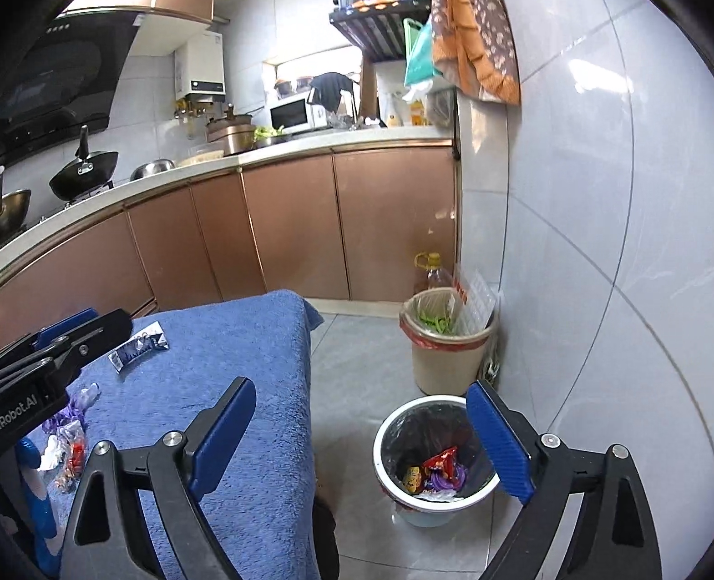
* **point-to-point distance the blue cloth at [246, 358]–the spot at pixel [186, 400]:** 11.4 centimeters.
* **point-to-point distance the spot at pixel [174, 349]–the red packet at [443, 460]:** 58.8 centimeters.
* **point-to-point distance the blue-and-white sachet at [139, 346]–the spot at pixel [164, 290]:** 49.4 centimeters.
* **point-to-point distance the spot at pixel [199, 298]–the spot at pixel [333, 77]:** 117.6 centimeters.
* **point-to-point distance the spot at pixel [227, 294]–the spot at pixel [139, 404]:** 85.5 centimeters.
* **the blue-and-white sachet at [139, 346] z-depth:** 39.1 centimeters.
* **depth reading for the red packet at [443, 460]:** 50.9 centimeters.
